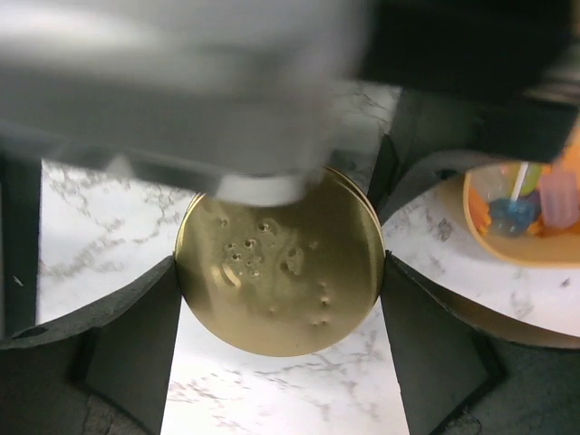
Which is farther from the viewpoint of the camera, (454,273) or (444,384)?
(454,273)

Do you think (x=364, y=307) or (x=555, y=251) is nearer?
(x=364, y=307)

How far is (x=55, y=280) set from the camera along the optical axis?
22.2 cm

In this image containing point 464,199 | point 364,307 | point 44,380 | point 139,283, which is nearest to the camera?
point 44,380

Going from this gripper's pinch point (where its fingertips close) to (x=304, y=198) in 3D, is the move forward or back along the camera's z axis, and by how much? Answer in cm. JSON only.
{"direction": "back", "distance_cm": 1.9}

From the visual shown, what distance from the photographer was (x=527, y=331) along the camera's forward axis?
0.075 meters

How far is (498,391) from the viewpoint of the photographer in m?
0.066

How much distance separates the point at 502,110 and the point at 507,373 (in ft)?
0.174

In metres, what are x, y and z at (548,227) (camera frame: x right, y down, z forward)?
(0.130, 0.005, 0.175)

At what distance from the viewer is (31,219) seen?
21.6 cm

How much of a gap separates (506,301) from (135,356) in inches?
8.24

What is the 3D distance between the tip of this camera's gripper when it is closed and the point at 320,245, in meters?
0.023

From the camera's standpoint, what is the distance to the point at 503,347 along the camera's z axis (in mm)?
65

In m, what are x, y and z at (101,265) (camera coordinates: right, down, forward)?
(-0.115, 0.029, 0.217)

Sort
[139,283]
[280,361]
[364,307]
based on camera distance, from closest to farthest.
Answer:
1. [139,283]
2. [364,307]
3. [280,361]

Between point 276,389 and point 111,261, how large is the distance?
13.8 centimetres

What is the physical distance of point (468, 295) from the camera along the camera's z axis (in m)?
0.213

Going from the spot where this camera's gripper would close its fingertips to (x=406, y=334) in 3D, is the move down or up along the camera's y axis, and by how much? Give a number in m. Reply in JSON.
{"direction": "down", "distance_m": 0.018}

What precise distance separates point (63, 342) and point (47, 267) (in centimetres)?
18.5

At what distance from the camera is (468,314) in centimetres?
8.7

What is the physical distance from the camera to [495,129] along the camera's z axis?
7.8 cm

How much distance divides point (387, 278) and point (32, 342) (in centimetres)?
11.6

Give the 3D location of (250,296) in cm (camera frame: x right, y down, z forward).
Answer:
(-1.5, 3.1, 14.0)

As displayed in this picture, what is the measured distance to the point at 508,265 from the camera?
0.205 metres

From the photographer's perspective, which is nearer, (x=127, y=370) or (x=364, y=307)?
(x=127, y=370)

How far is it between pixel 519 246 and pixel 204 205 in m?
0.151

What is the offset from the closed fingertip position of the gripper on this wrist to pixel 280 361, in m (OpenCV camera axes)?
(-0.003, 0.074, 0.085)
